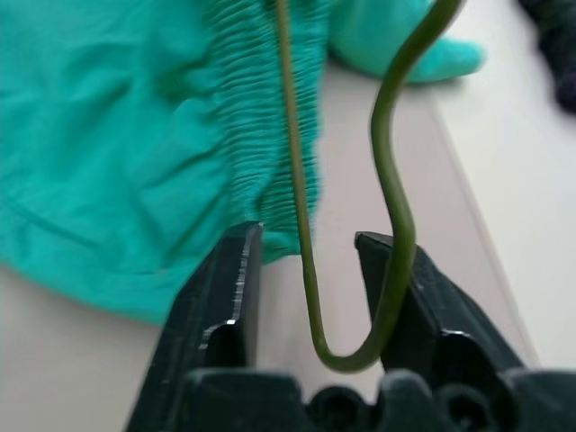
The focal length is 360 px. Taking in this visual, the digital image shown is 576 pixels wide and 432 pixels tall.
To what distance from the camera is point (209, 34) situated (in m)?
0.121

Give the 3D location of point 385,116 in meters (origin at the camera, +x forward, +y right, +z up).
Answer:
(0.065, 0.018, 0.018)

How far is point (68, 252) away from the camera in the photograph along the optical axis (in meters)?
0.135

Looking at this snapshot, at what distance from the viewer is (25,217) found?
0.134 metres

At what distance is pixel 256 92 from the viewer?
0.119m

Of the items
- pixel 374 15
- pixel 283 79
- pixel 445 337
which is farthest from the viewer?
pixel 374 15

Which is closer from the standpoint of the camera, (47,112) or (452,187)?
(47,112)

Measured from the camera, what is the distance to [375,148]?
0.067 meters

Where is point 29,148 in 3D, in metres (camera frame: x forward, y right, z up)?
(0.143, -0.103, 0.027)

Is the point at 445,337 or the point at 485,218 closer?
the point at 445,337

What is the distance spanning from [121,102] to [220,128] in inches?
1.87

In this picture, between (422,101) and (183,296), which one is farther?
(422,101)

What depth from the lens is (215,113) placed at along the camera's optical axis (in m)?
0.127

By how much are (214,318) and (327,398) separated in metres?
0.022

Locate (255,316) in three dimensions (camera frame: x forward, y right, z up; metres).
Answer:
(0.071, -0.006, -0.020)

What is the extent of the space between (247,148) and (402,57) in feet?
0.219

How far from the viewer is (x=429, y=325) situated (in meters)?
0.061

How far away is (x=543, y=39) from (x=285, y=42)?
42.4cm

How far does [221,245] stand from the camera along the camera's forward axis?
3.08 inches

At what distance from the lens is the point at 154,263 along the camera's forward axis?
0.128m

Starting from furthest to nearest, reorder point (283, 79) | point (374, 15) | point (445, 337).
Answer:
point (374, 15) → point (283, 79) → point (445, 337)

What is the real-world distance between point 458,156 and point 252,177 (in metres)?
0.217

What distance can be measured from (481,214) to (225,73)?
22.3 centimetres
